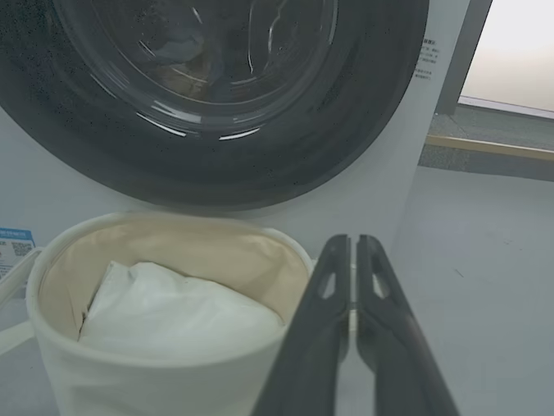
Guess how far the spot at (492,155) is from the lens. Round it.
The distance between the camera and the spot at (492,155) comes out to 126 centimeters.
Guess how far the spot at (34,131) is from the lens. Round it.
The distance between the camera and the spot at (34,131) comes out to 51 centimeters.
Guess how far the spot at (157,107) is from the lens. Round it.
The distance between the camera and the spot at (157,107) comes out to 55 centimeters.
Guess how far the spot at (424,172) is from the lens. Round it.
The distance between the camera and the spot at (424,172) comes out to 124 centimeters.
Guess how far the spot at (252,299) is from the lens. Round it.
The distance between the camera and the spot at (252,299) comes out to 63 centimeters.
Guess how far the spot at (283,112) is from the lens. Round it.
The distance between the camera and the spot at (283,112) comes out to 51 centimeters.
